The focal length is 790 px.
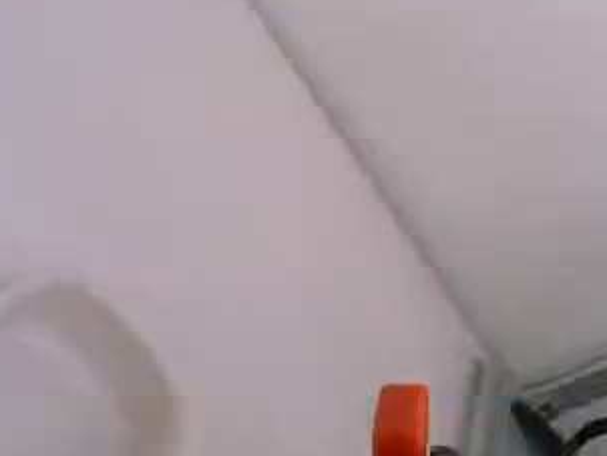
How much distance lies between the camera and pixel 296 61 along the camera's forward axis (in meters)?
0.962

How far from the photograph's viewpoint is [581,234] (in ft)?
3.050

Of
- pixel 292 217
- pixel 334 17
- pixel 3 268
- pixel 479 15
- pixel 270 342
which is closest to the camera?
pixel 3 268

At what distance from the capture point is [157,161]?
2.206ft

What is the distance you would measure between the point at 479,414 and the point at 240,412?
377 millimetres

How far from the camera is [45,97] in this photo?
23.72 inches

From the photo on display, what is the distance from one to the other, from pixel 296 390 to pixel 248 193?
0.193 meters

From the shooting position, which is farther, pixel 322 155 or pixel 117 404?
pixel 322 155

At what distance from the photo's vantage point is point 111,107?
65.7cm

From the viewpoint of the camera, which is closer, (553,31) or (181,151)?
(181,151)

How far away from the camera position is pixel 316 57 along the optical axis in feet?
3.126

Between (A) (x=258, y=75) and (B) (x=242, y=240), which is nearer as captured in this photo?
(B) (x=242, y=240)

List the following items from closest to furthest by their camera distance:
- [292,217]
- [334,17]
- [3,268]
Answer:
[3,268] < [292,217] < [334,17]

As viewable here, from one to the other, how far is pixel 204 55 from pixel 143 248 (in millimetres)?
276

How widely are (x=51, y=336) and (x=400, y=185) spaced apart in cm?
56.6

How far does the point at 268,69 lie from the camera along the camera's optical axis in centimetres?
91.0

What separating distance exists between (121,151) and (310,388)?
0.255 meters

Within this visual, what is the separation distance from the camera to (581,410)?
995 millimetres

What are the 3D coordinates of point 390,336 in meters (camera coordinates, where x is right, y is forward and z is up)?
(0.096, 0.850, -0.117)

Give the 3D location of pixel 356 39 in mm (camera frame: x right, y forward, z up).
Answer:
(64, 928, 224)

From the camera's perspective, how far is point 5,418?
1.506 ft

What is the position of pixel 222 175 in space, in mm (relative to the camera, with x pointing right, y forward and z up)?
(-72, 736, 48)

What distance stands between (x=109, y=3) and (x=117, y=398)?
1.225 feet
